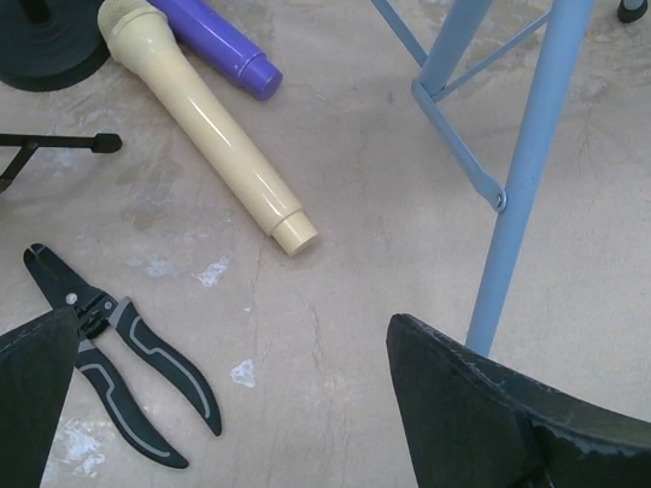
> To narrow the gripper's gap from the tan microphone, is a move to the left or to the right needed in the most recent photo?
left
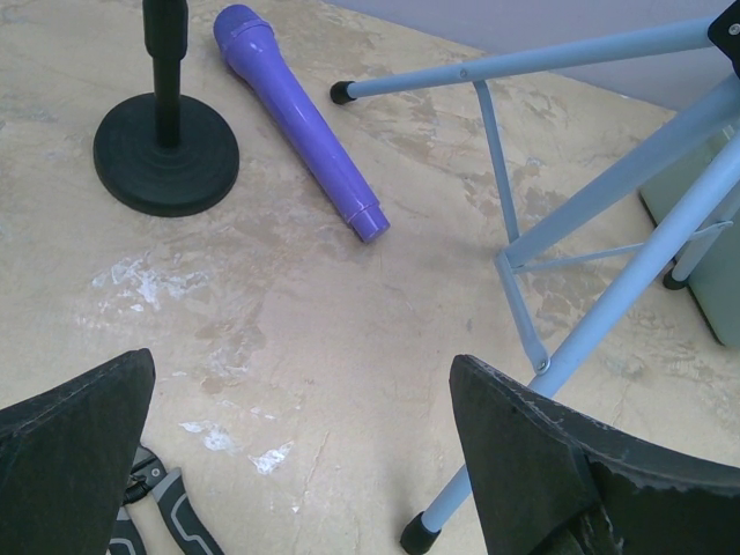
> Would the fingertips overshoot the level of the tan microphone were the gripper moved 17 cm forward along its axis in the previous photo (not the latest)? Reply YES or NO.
NO
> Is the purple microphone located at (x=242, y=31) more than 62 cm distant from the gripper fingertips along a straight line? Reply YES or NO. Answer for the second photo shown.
NO
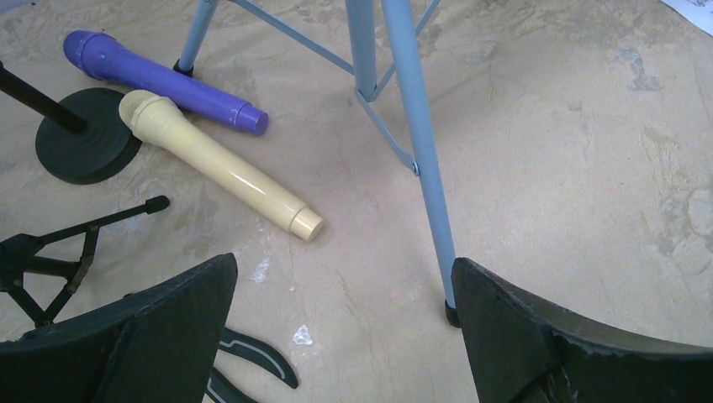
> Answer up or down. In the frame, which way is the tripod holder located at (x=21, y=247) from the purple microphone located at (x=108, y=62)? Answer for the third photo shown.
down
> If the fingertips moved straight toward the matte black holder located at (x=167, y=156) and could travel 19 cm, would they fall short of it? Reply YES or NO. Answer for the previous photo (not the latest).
YES
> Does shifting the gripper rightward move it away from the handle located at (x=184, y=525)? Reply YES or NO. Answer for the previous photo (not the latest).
YES
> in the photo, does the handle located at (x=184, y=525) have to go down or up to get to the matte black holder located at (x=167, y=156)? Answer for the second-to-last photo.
up
